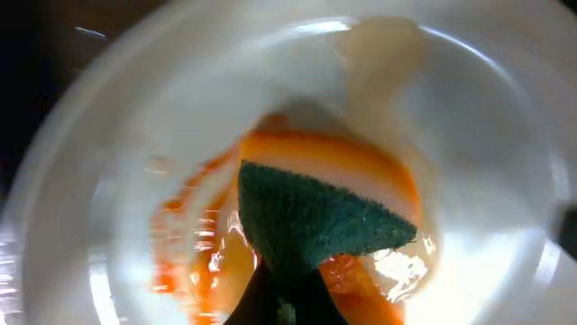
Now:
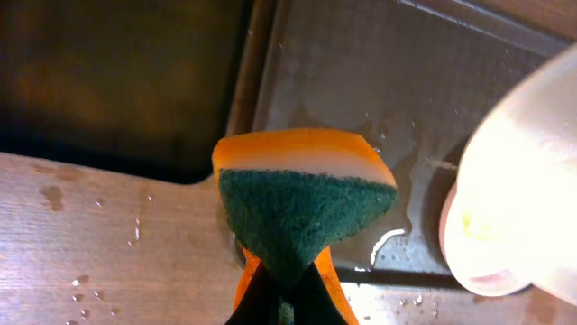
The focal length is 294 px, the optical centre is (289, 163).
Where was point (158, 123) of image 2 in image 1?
out of view
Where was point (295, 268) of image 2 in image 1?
on the gripper
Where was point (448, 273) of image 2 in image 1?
out of view
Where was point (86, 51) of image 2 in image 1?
out of view
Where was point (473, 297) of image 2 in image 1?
out of view
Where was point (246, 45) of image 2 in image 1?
out of view
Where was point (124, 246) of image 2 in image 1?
out of view
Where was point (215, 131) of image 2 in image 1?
out of view
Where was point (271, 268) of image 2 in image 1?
on the gripper
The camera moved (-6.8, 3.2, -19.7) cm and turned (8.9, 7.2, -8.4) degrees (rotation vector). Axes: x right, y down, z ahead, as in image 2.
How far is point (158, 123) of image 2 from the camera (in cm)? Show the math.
Match in image 1: out of view, so can't triangulate
Depth by eye ~ 24.7 cm
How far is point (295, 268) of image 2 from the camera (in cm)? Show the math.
Match in image 1: it moves with the camera, so can't triangulate
Depth by eye ~ 7.5 cm
